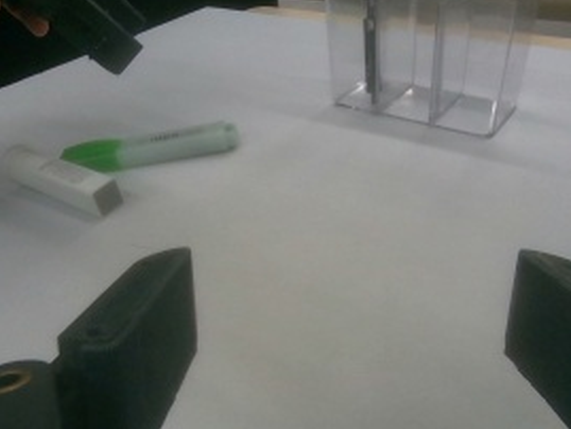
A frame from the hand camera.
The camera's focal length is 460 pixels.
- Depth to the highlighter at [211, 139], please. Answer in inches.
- 12.4 in.
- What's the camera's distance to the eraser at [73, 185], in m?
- 0.271 m.
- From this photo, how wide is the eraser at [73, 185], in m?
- 0.024 m.
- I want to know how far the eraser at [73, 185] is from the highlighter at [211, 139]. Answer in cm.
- 9.3 cm.
